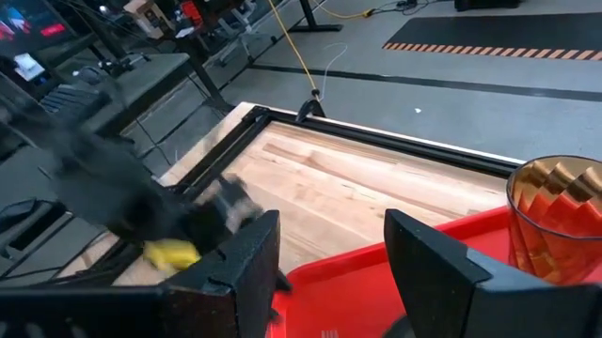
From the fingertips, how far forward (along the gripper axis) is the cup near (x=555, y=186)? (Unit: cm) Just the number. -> 16.9
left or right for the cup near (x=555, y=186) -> right
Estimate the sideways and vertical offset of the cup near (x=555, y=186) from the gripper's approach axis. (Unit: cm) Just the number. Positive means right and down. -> (22.6, 6.1)
